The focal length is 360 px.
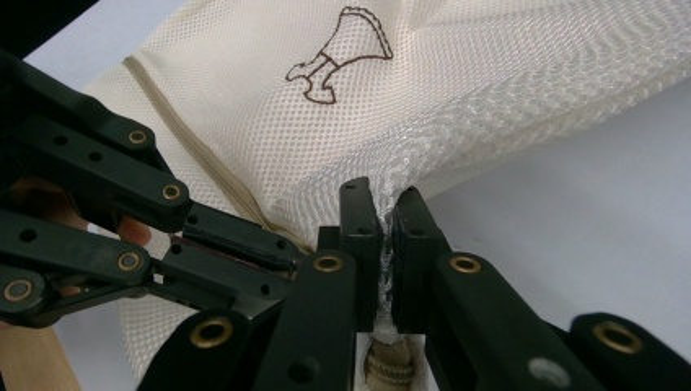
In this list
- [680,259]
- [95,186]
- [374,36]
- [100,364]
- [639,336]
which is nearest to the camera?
[639,336]

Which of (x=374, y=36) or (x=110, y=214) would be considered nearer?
(x=110, y=214)

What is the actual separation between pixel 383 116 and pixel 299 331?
0.614ft

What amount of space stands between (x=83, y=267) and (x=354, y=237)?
7.0cm

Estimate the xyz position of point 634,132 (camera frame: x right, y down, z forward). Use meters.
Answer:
(0.149, -0.032, 0.181)

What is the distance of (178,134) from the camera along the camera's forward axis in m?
0.27

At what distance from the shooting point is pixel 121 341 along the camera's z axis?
206 millimetres

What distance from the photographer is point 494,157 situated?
123mm

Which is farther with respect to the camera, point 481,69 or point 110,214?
point 481,69

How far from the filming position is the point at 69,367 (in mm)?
211

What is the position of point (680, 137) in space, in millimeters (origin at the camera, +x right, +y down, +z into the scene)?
(166, -29, 175)

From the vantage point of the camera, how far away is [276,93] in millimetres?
248

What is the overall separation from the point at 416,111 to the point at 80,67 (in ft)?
1.09

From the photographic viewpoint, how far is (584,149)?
0.602 ft

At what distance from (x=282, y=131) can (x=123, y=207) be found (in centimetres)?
13.1

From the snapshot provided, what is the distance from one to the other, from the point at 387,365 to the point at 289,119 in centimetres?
17.7

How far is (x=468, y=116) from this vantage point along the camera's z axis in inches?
4.16

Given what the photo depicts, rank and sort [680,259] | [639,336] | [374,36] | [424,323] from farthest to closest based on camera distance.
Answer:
1. [374,36]
2. [680,259]
3. [424,323]
4. [639,336]

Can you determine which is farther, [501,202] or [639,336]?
[501,202]

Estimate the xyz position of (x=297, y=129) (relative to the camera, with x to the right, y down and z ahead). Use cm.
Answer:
(-3.1, -4.3, 23.1)

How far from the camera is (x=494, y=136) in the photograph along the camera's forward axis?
109 mm

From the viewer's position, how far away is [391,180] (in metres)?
0.10

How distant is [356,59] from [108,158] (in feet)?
0.59
